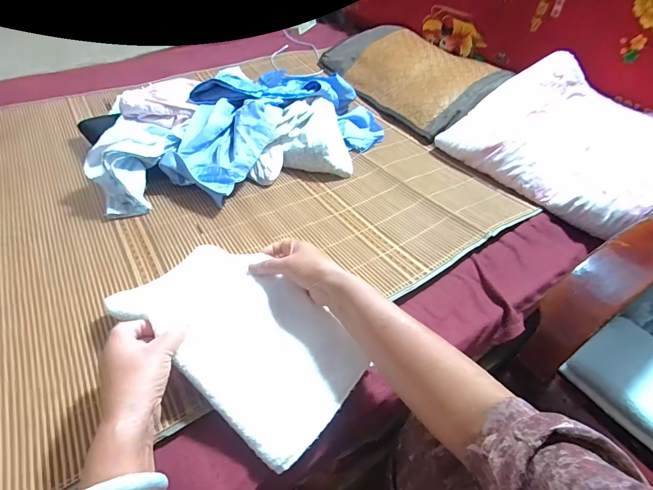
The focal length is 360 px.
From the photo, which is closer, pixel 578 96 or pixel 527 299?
pixel 527 299

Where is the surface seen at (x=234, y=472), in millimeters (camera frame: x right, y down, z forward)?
(-99, 245, 385)

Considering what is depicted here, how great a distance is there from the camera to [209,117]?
2.527 feet

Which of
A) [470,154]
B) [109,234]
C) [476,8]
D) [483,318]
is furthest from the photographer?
[476,8]

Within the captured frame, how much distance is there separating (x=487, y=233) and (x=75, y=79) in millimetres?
1333

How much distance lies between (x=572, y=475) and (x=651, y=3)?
3.199 feet

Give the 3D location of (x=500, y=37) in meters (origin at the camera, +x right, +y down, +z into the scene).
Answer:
(0.493, -0.587, 1.014)

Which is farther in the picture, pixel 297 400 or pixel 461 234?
pixel 461 234

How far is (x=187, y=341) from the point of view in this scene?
1.325ft

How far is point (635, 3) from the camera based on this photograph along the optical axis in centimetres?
75.5

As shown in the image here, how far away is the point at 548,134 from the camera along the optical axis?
721 millimetres

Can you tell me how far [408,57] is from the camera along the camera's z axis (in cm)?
106.1

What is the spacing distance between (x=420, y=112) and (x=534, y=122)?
27.7cm

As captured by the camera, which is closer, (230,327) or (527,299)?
(230,327)

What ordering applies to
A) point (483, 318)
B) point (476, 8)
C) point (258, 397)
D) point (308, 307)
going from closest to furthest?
point (258, 397)
point (308, 307)
point (483, 318)
point (476, 8)

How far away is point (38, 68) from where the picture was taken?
1.13 m

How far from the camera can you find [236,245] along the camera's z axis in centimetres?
63.0

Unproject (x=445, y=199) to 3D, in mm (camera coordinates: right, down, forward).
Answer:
(240, -91, 723)

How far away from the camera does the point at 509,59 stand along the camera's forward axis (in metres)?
1.01

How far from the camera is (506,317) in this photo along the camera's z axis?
1.830 feet

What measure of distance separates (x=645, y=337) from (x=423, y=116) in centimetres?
65.6

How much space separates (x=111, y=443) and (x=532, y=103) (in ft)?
3.19

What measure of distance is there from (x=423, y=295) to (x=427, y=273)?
0.04 metres
